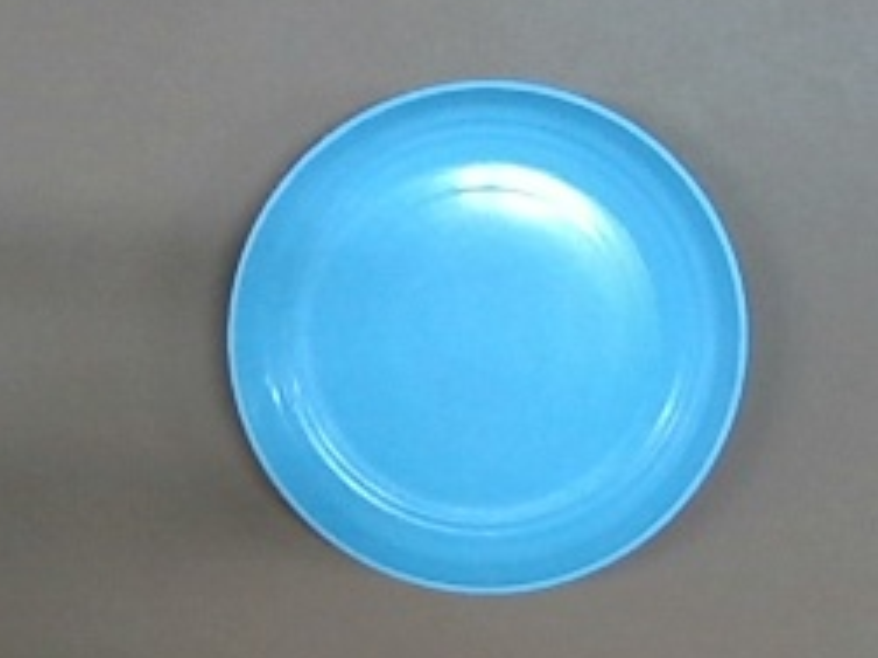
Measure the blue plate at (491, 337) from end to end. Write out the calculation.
Real size ≈ 19.6 cm
Edges: (225, 337), (746, 337)
Apparent size = 746 - 225 = 521 px
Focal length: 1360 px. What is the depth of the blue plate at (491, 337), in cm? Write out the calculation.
Distance = focal length · real size / apparent size = 1360 · 19.6 / 521 = 51.2 cm
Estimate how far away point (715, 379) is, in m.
0.519
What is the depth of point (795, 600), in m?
0.554
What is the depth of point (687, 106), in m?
0.514
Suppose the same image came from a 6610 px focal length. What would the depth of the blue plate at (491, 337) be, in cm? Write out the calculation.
Distance = focal length · real size / apparent size = 6610 · 19.6 / 521 = 248.7 cm
